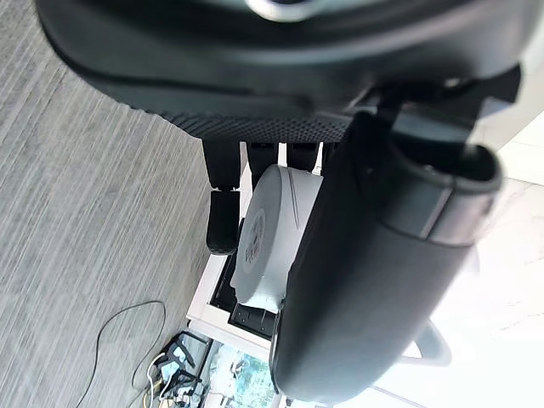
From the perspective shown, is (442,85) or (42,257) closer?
(442,85)

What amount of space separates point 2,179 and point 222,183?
78.7 centimetres

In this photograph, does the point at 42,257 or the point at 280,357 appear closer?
the point at 280,357

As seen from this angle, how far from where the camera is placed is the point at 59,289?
784 mm

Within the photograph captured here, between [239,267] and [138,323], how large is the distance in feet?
4.245

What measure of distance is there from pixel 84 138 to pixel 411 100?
953mm

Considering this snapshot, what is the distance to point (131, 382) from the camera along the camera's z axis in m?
1.210

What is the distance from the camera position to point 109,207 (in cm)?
87.4

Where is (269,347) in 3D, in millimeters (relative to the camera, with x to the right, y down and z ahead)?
(-83, 725, 1408)

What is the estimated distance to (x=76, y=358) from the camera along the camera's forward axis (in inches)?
35.45

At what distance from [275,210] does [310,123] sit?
35 millimetres

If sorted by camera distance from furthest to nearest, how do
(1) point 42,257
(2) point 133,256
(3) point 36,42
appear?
1. (2) point 133,256
2. (1) point 42,257
3. (3) point 36,42

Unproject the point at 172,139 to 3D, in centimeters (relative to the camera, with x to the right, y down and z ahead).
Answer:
(-46.7, -32.4, 106.7)

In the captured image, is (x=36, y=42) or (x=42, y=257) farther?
(x=42, y=257)

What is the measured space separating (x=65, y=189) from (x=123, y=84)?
36.08 inches

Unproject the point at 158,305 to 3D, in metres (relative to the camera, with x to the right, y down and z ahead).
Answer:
(-0.623, 0.441, 1.258)

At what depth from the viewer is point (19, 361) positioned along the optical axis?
71.5 cm

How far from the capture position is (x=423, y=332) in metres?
0.101

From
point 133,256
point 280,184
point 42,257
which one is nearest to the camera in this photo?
point 280,184

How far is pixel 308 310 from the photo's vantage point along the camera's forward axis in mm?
52

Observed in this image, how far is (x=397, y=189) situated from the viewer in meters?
0.037

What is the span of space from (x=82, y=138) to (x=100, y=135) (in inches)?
2.19

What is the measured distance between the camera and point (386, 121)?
1.67 inches
